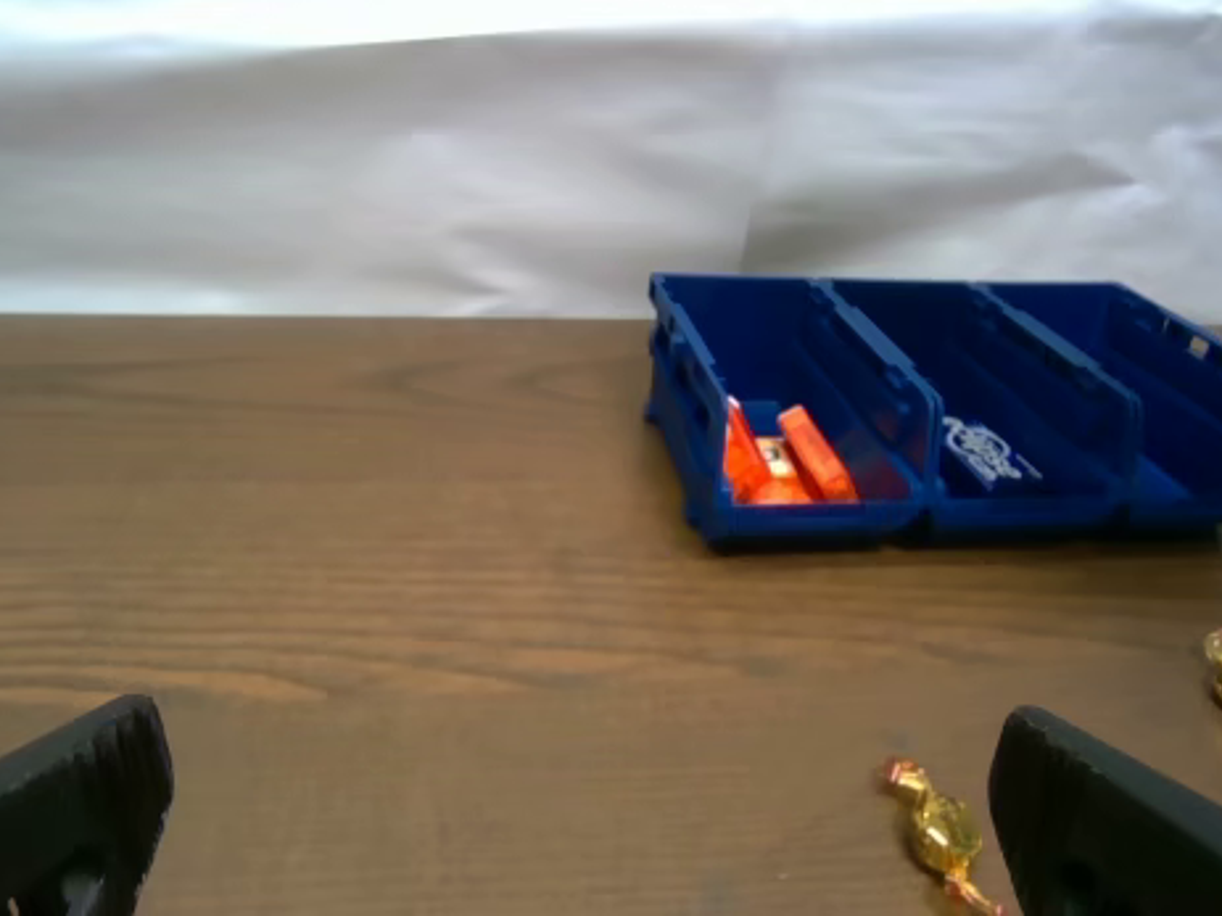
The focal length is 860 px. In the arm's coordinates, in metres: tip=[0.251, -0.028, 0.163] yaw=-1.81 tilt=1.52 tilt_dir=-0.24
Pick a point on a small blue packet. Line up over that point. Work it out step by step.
Small blue packet: at (983, 450)
Spot straight below the gripper: below the picture
Offset right in the picture: about 0.208 m
Offset up in the picture: about 0.332 m
Picture right, in the arm's axes = (cos(yaw), sin(yaw)) = (cos(-1.81), sin(-1.81)) = (-0.237, -0.972)
Picture up, in the arm's axes = (-sin(yaw), cos(yaw)) = (0.972, -0.237)
Move = offset right * picture right + offset up * picture up = 0.208 * (-0.237, -0.972) + 0.332 * (0.972, -0.237) = (0.273, -0.281) m
New position = tip + move = (0.251, -0.028) + (0.273, -0.281) = (0.524, -0.309) m
Distance to move = sqrt(0.273^2 + (-0.281)^2) = 0.392 m
Lined up before the move (within 0.02 m)? 0.392 >= 0.02, so no
